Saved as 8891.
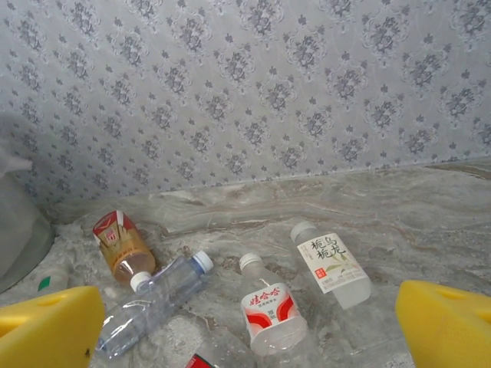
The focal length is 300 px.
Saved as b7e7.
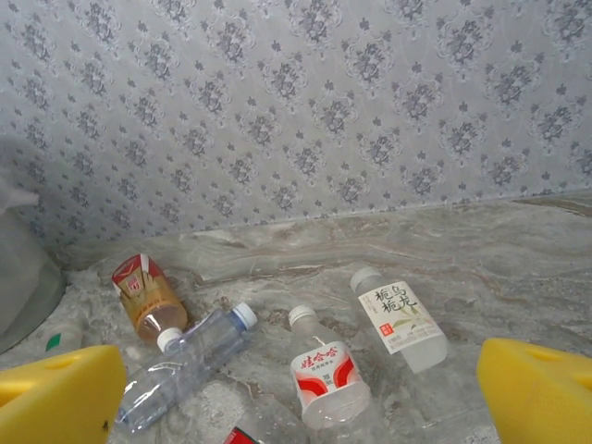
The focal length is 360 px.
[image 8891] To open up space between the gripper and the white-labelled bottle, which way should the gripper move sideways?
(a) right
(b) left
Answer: b
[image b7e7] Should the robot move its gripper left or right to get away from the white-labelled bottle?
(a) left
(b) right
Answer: a
